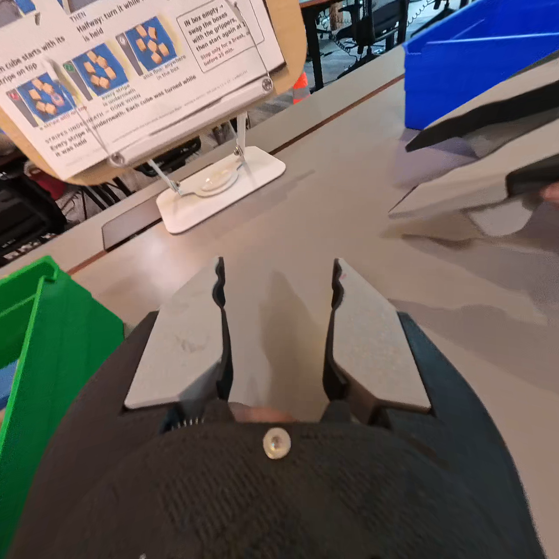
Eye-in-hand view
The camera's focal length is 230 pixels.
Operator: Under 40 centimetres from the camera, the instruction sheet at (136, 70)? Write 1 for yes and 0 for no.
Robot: 1
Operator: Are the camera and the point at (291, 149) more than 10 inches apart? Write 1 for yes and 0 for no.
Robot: 1
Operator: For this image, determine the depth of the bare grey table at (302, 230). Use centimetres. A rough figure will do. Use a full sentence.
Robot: Along the camera's viewing axis, the bare grey table at (302, 230) is 30 centimetres out.
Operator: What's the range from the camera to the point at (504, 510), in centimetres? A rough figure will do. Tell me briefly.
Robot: The depth of the point at (504, 510) is 4 centimetres.
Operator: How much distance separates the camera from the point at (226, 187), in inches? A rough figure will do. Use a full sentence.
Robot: In camera coordinates, the point at (226, 187) has a depth of 16 inches.
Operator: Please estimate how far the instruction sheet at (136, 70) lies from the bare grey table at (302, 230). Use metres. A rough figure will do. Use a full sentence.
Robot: The Euclidean distance from the instruction sheet at (136, 70) to the bare grey table at (302, 230) measures 0.24 metres.
